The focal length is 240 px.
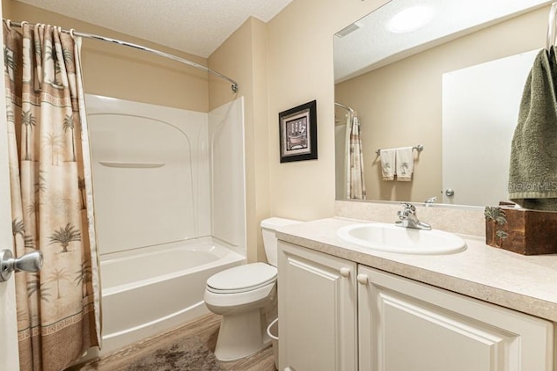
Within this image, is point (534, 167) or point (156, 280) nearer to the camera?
point (534, 167)

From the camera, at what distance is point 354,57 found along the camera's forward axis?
1460 millimetres

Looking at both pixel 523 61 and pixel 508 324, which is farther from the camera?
pixel 523 61

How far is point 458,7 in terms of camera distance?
1.06 metres

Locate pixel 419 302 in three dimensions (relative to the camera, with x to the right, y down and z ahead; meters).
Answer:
(0.41, 0.35, 0.71)

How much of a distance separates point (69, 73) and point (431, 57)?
2.00 m

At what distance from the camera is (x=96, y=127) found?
85.0 inches

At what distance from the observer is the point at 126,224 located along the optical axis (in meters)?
2.28

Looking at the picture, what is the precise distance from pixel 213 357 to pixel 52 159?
1.49 metres

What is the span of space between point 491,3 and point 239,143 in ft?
5.76

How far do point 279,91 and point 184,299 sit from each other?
1817 millimetres

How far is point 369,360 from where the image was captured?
830mm

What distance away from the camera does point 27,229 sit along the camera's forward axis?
4.13 ft

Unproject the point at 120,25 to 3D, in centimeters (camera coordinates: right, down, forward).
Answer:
(-140, -142, 213)

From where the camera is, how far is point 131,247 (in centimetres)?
230

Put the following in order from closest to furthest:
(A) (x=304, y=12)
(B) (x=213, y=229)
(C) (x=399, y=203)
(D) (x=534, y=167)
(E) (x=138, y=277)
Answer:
(D) (x=534, y=167), (C) (x=399, y=203), (A) (x=304, y=12), (E) (x=138, y=277), (B) (x=213, y=229)

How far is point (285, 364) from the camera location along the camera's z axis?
47.0 inches

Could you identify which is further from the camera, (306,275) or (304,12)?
(304,12)

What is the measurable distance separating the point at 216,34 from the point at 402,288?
8.20ft

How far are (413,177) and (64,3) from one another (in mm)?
2761

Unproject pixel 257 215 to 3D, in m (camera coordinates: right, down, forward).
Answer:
(-0.18, 0.26, 2.06)

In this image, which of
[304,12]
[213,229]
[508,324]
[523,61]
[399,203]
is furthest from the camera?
[213,229]

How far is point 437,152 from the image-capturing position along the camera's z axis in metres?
1.14
